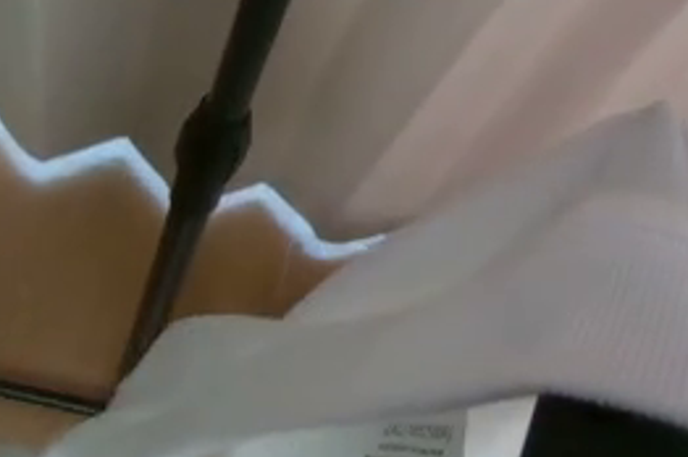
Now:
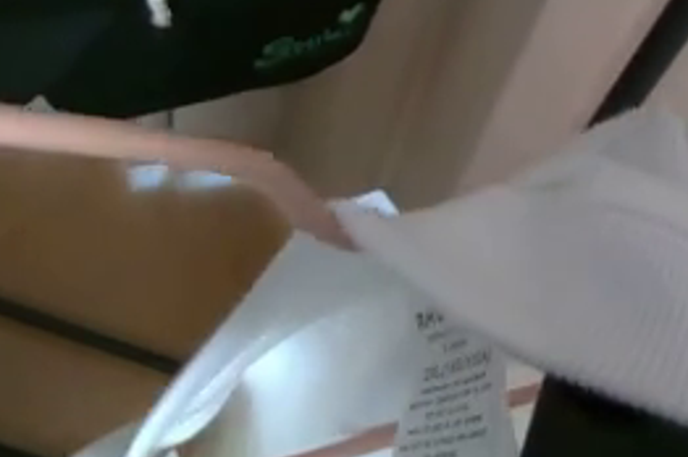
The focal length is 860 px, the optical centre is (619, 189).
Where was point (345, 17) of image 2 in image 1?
out of view
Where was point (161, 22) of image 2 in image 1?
out of view
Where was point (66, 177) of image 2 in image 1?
out of view
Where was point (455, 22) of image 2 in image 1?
out of view
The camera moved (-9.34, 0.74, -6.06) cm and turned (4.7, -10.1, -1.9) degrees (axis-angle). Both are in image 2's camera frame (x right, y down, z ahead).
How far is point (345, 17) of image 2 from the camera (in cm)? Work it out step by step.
Same point in image 1: out of view, so can't triangulate
Estimated depth ~ 69.3 cm
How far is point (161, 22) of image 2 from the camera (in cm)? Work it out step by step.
Same point in image 1: out of view, so can't triangulate
Estimated depth ~ 53.7 cm
